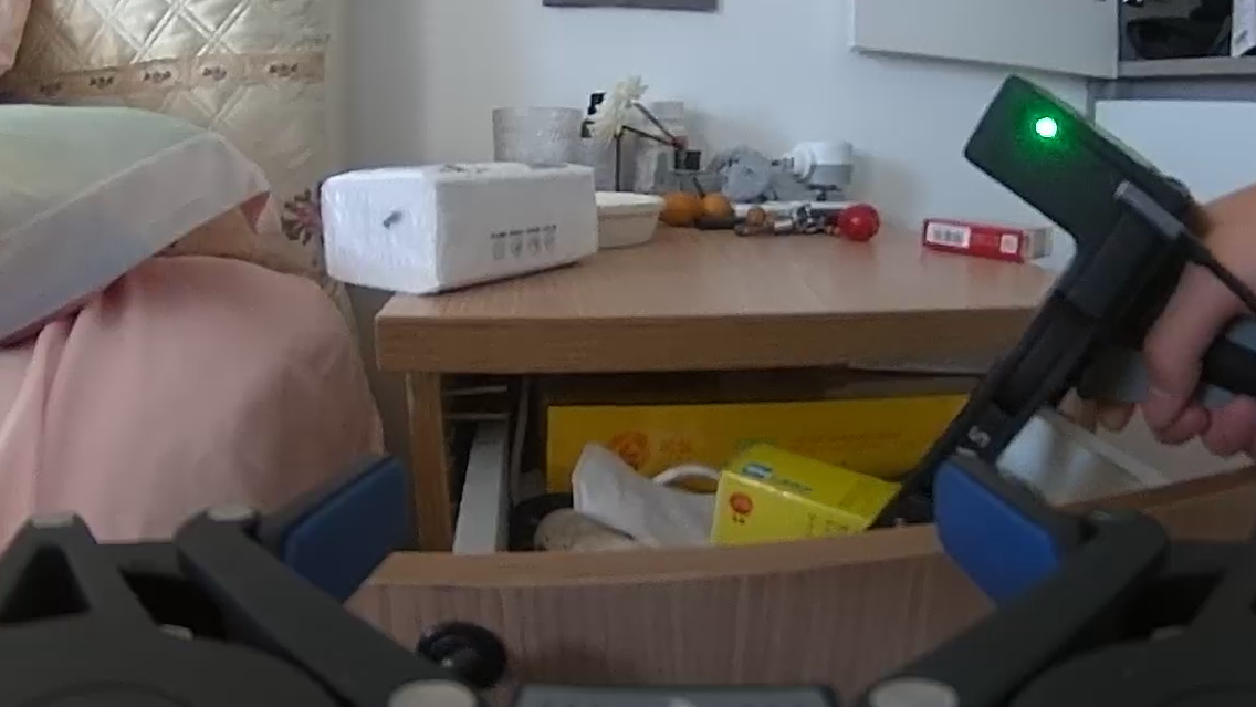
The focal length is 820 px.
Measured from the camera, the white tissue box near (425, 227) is 37.8 centimeters away.
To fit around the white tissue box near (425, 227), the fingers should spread 5.9 centimeters.
